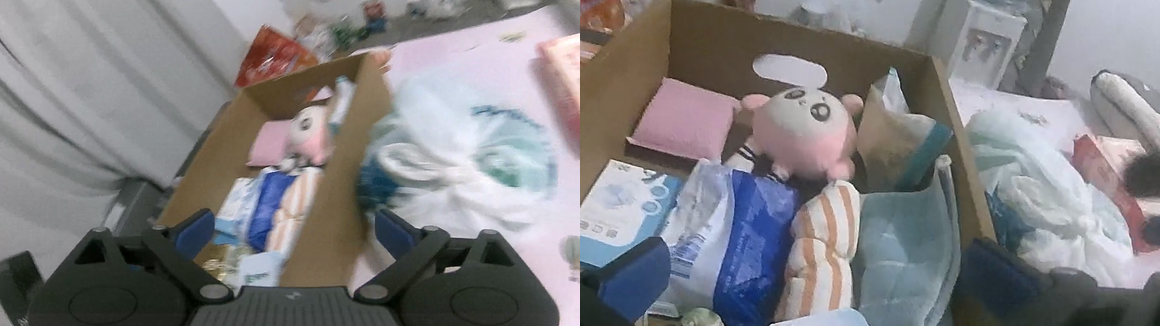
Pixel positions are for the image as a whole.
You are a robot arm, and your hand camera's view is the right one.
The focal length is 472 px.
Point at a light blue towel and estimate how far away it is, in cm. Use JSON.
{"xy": [908, 250], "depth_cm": 29.6}
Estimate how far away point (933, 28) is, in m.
1.980
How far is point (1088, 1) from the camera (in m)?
1.822
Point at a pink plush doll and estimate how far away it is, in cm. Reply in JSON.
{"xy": [801, 131], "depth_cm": 40.5}
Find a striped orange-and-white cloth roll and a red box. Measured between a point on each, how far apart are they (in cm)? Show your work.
Striped orange-and-white cloth roll: at (823, 250), depth ≈ 31.4 cm
Red box: at (1109, 168), depth ≈ 52.1 cm
Difference in the image plane ≈ 37.2 cm
Depth difference = 52.1 - 31.4 = 20.7 cm
Distance = sqrt(difference in the image plane^2 + depth difference^2) = sqrt(37.2^2 + 20.7^2) = 42.6 cm
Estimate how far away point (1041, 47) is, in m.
1.860
